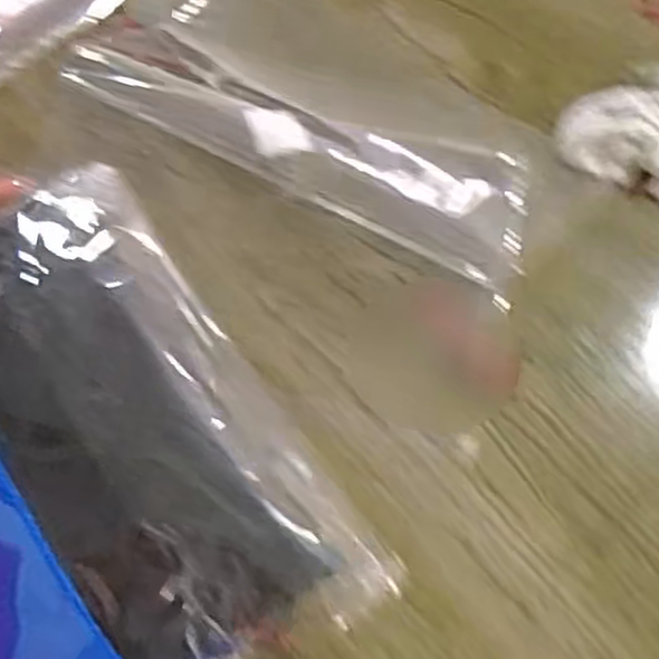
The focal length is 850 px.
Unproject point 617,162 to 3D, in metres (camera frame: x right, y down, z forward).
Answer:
(0.167, -0.097, 0.533)

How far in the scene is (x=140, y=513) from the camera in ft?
1.12

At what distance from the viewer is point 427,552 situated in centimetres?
42.5

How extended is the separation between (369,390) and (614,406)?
13.0 centimetres

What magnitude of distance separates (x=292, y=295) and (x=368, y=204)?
7.4cm

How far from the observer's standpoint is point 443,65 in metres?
0.58

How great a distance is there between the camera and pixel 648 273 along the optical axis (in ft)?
1.66

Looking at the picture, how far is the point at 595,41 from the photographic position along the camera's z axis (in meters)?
0.59

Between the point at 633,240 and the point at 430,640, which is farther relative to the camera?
the point at 633,240

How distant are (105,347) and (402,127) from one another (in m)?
0.25

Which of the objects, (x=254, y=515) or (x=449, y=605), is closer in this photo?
(x=254, y=515)

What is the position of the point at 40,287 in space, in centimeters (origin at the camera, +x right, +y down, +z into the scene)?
(-13.8, -2.0, 39.5)

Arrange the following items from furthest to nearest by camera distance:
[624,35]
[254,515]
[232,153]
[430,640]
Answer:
[624,35] > [232,153] > [430,640] > [254,515]

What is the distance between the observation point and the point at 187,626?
0.34 m

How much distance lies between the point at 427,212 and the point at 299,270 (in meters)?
0.08

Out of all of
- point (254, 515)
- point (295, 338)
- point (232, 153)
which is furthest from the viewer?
point (232, 153)

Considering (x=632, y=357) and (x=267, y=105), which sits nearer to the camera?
(x=632, y=357)

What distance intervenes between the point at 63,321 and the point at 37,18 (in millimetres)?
300

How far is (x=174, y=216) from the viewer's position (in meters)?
0.52

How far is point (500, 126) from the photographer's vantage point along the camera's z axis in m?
0.55

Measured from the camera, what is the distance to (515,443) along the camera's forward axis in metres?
0.46

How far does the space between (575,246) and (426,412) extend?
0.14 m

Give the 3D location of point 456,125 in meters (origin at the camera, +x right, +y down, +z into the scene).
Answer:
(0.076, -0.125, 0.548)
